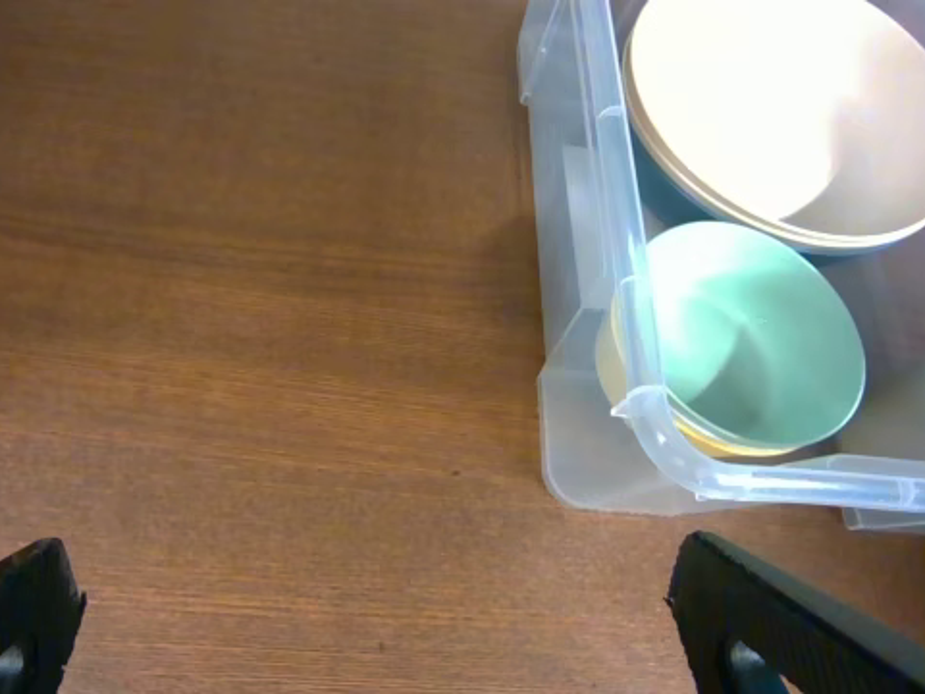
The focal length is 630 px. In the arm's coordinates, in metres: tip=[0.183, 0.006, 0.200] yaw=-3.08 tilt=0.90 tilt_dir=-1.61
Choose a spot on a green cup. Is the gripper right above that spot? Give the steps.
Green cup: at (758, 336)
Going straight down, the gripper lands at: (319, 615)
Gap right in the image ≈ 0.238 m
Gap up in the image ≈ 0.147 m
Image right, in the arm's axes = (cos(yaw), sin(yaw)) = (cos(-3.08), sin(-3.08)) = (-0.998, -0.062)
Image up, in the arm's axes = (-sin(yaw), cos(yaw)) = (0.062, -0.998)
Move = gap right · image right + gap up · image up = 0.238 · (-0.998, -0.062) + 0.147 · (0.062, -0.998) = (-0.228, -0.161) m
Goal = tip + move = (0.183, 0.006) + (-0.228, -0.161) = (-0.045, -0.155) m
Distance to move = √((-0.228)² + (-0.161)²) = 0.279 m
Lined up (within 0.02 m)? 0.279 ≥ 0.02, so no
